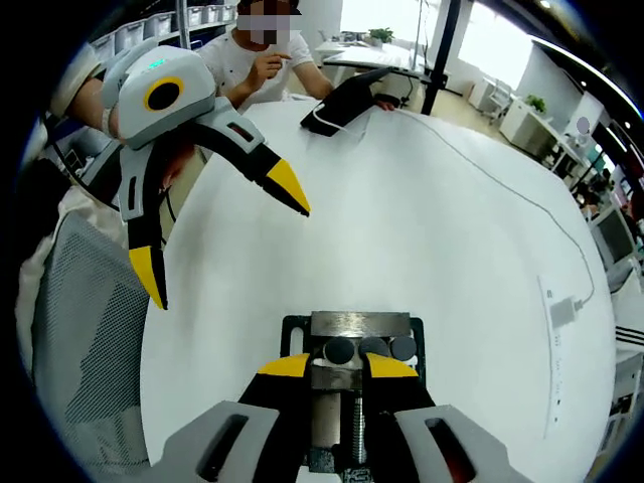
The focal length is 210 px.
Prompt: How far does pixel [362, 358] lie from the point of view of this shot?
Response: 0.126 metres

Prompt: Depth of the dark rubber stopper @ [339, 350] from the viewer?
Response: 0.125 metres

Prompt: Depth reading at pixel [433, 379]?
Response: 0.173 metres

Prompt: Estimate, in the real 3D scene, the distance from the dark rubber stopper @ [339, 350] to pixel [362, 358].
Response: 0.017 metres

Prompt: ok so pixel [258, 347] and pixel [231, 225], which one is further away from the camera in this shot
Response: Pixel [231, 225]

